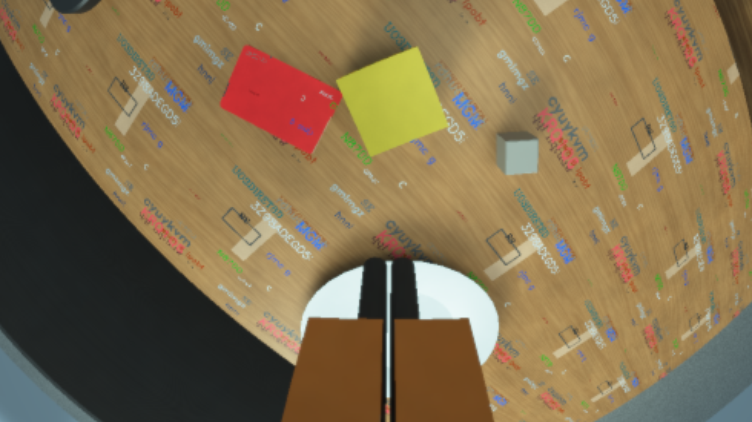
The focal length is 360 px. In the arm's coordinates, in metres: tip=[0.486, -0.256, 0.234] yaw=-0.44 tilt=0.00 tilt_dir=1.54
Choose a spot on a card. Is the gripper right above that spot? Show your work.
Card: at (280, 98)
Going straight down, the gripper lands at: (390, 154)
Gap right in the picture ≈ -0.083 m
Gap up in the picture ≈ 0.044 m
Picture right, in the arm's axes = (cos(yaw), sin(yaw)) = (cos(-0.44), sin(-0.44)) = (0.905, -0.426)
Picture up, in the arm's axes = (-sin(yaw), cos(yaw)) = (0.426, 0.905)
Move = gap right * picture right + gap up * picture up = -0.083 * (0.905, -0.426) + 0.044 * (0.426, 0.905) = (-0.056, 0.075) m
Goal = tip + move = (0.486, -0.256) + (-0.056, 0.075) = (0.430, -0.181) m
Distance to move = sqrt((-0.056)^2 + 0.075^2) = 0.094 m
Lined up (within 0.02 m)? 0.094 >= 0.02, so no
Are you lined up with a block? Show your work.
Block: at (393, 102)
Going straight down, the gripper lands at: (390, 154)
Gap right in the picture ≈ 0.002 m
Gap up in the picture ≈ 0.047 m
Picture right, in the arm's axes = (cos(yaw), sin(yaw)) = (cos(-0.44), sin(-0.44)) = (0.905, -0.426)
Picture up, in the arm's axes = (-sin(yaw), cos(yaw)) = (0.426, 0.905)
Move = gap right * picture right + gap up * picture up = 0.002 * (0.905, -0.426) + 0.047 * (0.426, 0.905) = (0.022, 0.042) m
Goal = tip + move = (0.486, -0.256) + (0.022, 0.042) = (0.508, -0.214) m
Distance to move = sqrt(0.022^2 + 0.042^2) = 0.047 m
Lined up (within 0.02 m)? 0.047 >= 0.02, so no
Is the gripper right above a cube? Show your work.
Cube: at (516, 152)
Going straight down, the gripper lands at: (390, 154)
Gap right in the picture ≈ 0.091 m
Gap up in the picture ≈ 0.012 m
Picture right, in the arm's axes = (cos(yaw), sin(yaw)) = (cos(-0.44), sin(-0.44)) = (0.905, -0.426)
Picture up, in the arm's axes = (-sin(yaw), cos(yaw)) = (0.426, 0.905)
Move = gap right * picture right + gap up * picture up = 0.091 * (0.905, -0.426) + 0.012 * (0.426, 0.905) = (0.087, -0.028) m
Goal = tip + move = (0.486, -0.256) + (0.087, -0.028) = (0.573, -0.284) m
Distance to move = sqrt(0.087^2 + (-0.028)^2) = 0.091 m
Lined up (within 0.02 m)? 0.091 >= 0.02, so no
